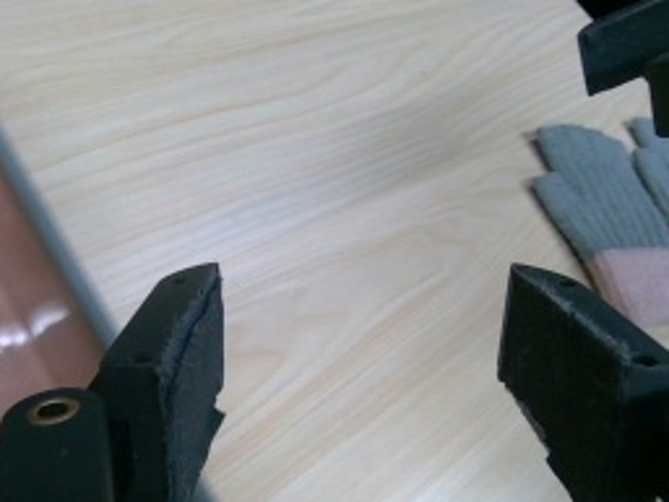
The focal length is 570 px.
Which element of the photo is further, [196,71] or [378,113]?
[378,113]

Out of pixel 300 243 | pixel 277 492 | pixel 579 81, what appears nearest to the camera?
pixel 277 492

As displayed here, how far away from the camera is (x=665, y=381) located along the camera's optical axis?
6.8cm

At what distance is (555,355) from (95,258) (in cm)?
21.6

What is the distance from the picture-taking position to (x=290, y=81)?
1.137 feet

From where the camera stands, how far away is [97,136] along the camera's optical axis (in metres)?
0.277

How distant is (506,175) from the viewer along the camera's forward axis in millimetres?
386

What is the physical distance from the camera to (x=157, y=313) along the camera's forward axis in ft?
0.267

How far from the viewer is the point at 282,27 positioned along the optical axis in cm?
36.7

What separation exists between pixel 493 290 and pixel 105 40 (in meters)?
0.259

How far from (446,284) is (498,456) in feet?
0.310

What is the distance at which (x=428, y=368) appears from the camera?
29.0 cm

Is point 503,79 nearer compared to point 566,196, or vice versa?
point 566,196

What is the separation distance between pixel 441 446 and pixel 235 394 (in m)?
0.104

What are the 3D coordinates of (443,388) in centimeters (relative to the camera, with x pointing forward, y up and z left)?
(28.8, -7.1, -5.6)

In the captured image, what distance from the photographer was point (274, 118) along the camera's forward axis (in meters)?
0.328

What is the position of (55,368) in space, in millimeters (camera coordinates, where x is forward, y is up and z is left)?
(210, -45, 106)

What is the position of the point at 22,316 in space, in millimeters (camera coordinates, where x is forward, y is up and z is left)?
(217, -26, 124)

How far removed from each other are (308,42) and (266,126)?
0.081m

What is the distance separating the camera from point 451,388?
29.0cm

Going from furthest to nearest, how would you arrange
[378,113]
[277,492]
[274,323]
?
1. [378,113]
2. [274,323]
3. [277,492]

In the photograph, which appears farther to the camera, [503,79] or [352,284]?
[503,79]

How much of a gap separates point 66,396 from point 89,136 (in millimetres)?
239
